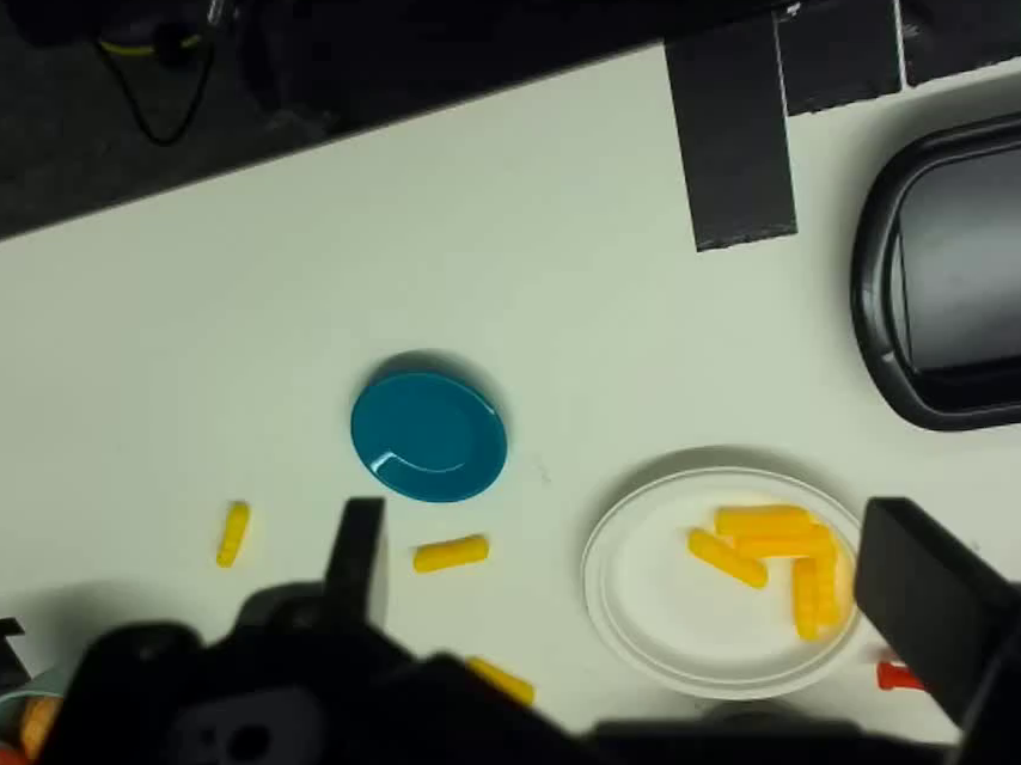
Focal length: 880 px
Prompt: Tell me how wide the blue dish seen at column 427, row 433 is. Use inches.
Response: approximately 4 in

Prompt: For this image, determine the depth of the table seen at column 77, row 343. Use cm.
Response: approximately 58 cm

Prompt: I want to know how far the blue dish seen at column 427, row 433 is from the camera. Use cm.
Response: approximately 55 cm

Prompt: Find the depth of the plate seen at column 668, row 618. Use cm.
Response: approximately 58 cm

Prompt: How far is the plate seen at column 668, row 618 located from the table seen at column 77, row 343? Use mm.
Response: approximately 432 mm

